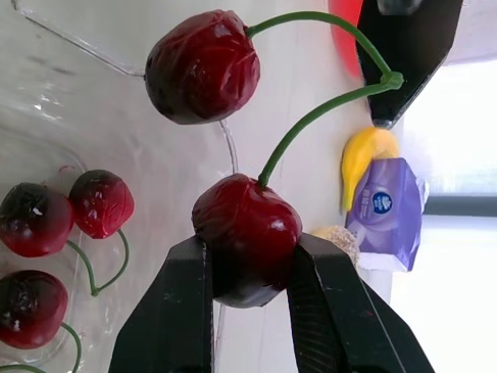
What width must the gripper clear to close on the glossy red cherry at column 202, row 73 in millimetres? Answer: 28 mm
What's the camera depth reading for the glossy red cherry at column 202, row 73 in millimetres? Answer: 92 mm
